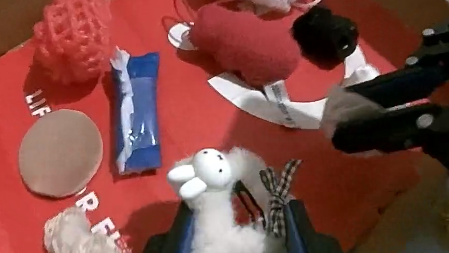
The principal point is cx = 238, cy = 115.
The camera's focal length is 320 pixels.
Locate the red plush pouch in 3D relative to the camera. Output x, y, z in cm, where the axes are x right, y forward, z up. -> (0.3, 17.9, 4.5)
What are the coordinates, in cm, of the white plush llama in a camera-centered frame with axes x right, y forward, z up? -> (-0.6, 11.5, -3.7)
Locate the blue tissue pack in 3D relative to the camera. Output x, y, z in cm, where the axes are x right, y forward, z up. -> (-5.4, 15.7, 0.8)
